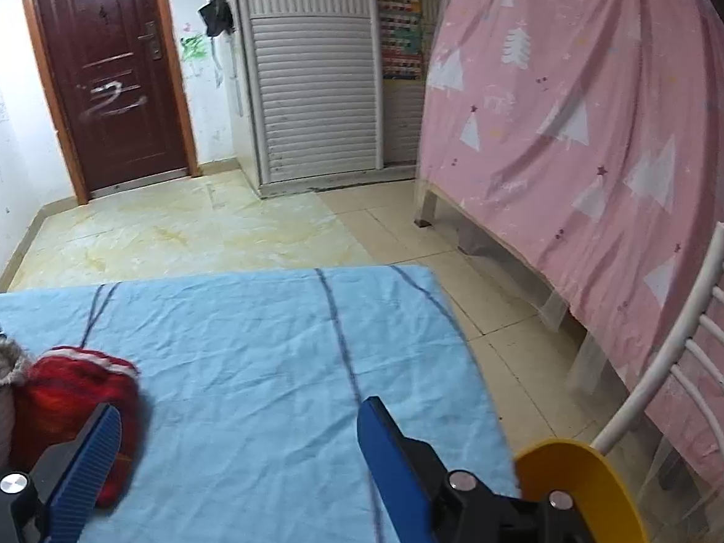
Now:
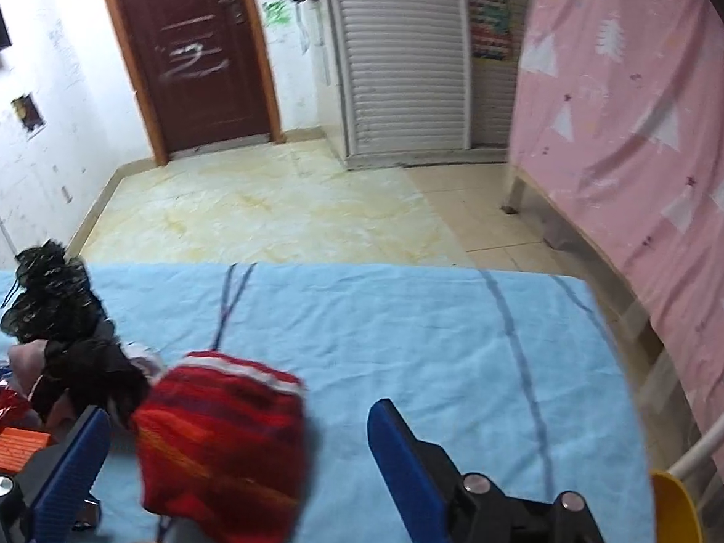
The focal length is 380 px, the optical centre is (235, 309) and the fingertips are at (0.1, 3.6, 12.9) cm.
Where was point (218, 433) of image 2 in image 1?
[63, 403]
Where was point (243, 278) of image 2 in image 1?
[107, 294]
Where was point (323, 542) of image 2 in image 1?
[152, 492]
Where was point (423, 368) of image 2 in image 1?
[245, 352]
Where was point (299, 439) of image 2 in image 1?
[132, 411]
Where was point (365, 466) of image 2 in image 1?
[186, 432]
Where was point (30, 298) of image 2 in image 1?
out of view
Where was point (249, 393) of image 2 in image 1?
[88, 372]
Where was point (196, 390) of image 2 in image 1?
[49, 372]
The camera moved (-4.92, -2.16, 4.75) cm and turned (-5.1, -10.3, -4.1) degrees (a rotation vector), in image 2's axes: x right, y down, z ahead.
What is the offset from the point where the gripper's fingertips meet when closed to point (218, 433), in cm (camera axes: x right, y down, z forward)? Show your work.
In image 1: (63, 403)
Lens distortion: too large to triangulate
Depth by eye: about 13.1 cm
Right of the camera = (x - centre x) * depth / focal length = (218 - 235) * 13.1 / 380 = -0.6 cm
Down from the camera = (y - centre y) * depth / focal length = (433 - 309) * 13.1 / 380 = 4.3 cm
Offset = (right, down, depth) - fingertips = (-0.6, 4.3, 13.1) - (0.1, 3.6, 12.9) = (-0.7, 0.7, 0.2) cm
Between the fingers? yes
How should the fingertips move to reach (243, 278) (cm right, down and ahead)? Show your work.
In image 1: (107, 294)
Lens distortion: too large to triangulate
Depth by eye: about 24.5 cm
Right of the camera = (x - centre x) * depth / focal length = (243 - 235) * 24.5 / 380 = 0.5 cm
Down from the camera = (y - centre y) * depth / focal length = (278 - 309) * 24.5 / 380 = -2.0 cm
Offset = (right, down, depth) - fingertips = (0.5, -2.0, 24.5) - (0.1, 3.6, 12.9) = (0.4, -5.6, 11.6) cm
Between the fingers? no
